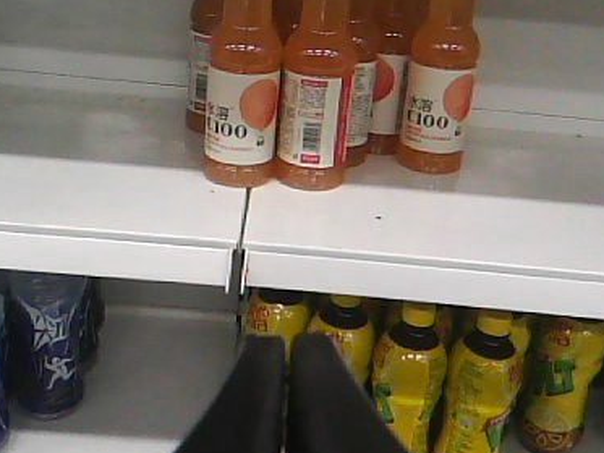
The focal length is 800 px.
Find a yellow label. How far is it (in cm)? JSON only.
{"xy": [407, 376], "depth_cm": 73.1}
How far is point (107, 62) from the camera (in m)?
0.900
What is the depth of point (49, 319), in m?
0.803
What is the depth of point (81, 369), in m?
0.872
